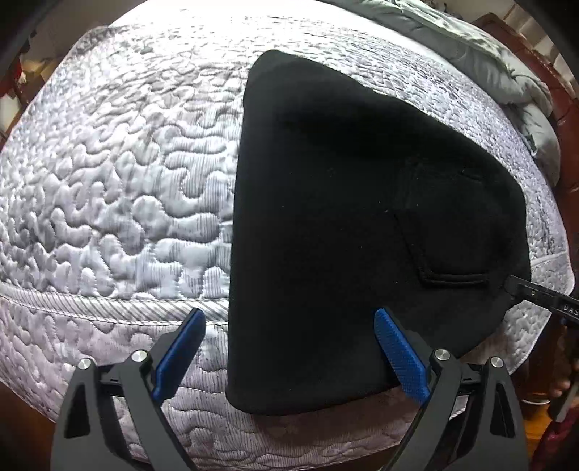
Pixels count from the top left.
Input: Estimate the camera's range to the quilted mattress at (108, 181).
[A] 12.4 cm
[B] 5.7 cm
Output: A
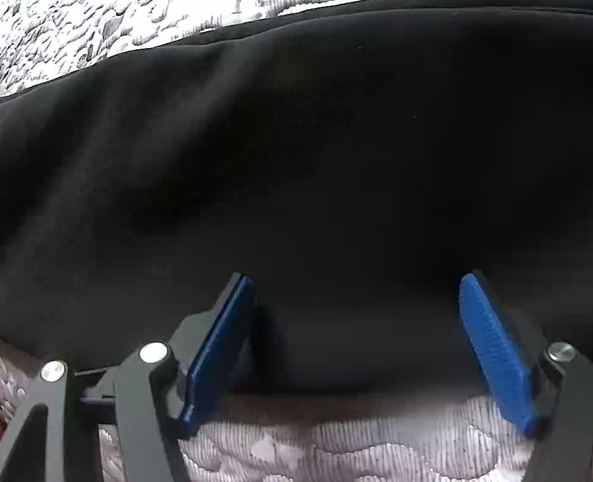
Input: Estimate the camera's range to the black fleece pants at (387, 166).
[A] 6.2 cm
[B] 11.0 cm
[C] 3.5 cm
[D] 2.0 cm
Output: B
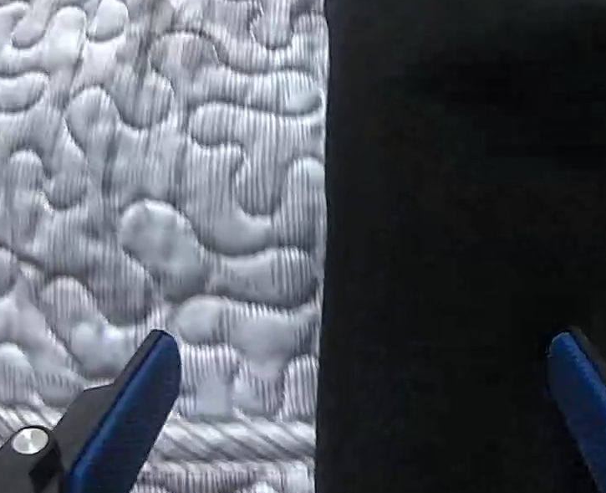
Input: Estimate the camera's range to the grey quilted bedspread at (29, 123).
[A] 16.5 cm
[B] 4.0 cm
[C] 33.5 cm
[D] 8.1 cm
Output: A
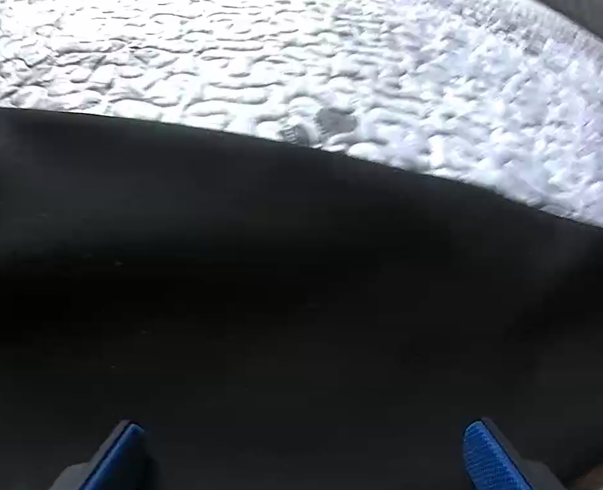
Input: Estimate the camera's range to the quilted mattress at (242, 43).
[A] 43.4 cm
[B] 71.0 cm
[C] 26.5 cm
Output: C
